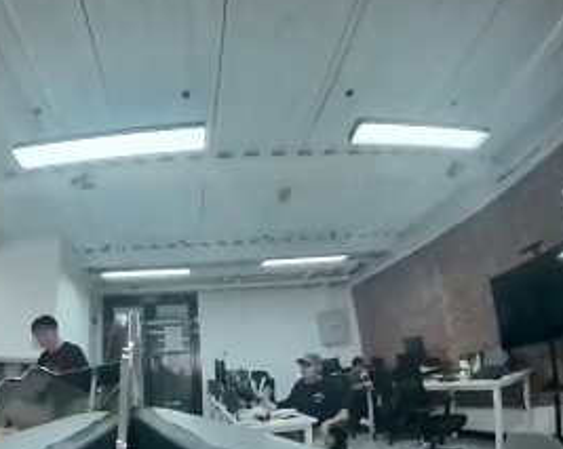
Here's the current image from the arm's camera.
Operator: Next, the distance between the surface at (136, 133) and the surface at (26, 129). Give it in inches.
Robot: 39.6 inches
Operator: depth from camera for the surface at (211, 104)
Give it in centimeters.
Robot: 218.1 centimeters
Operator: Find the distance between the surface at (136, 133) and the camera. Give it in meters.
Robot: 1.636 meters
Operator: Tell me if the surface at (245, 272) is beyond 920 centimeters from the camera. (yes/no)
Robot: no
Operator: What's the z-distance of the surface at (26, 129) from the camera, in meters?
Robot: 1.750 meters
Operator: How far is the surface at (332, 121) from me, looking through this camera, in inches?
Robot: 105.3 inches
